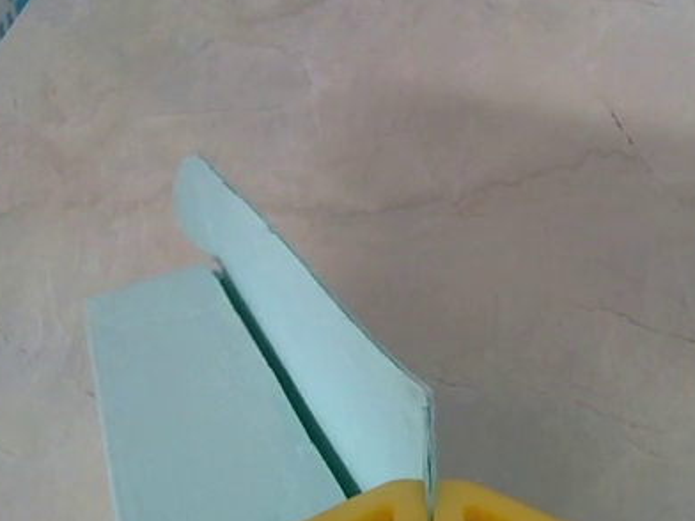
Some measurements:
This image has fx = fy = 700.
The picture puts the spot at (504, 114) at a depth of 28.0 cm.
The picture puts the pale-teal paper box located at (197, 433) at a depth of 15.3 cm.
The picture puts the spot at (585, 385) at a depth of 22.1 cm.
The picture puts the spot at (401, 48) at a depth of 32.8 cm.
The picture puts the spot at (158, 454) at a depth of 15.2 cm.
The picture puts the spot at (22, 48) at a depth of 55.9 cm.
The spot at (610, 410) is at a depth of 21.3 cm.
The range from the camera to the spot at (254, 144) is 36.1 cm.
